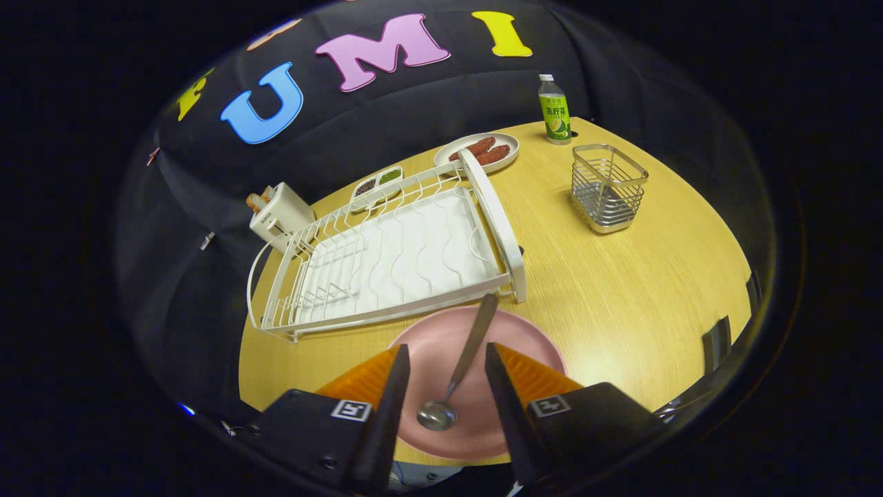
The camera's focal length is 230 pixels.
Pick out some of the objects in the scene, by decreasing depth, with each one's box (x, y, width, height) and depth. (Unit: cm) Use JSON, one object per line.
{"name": "white divided dish", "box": [434, 133, 85, 41], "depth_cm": 50.8}
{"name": "red sausage", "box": [476, 145, 34, 21], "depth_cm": 43.9}
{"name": "white dish rack", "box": [246, 149, 280, 193], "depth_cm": 35.6}
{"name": "white divided dish", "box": [295, 187, 204, 138], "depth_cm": 35.2}
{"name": "green bottle", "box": [539, 74, 32, 71], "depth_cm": 31.8}
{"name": "pink plate", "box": [390, 306, 176, 154], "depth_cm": 24.3}
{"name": "metal spoon", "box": [417, 293, 81, 138], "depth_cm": 16.7}

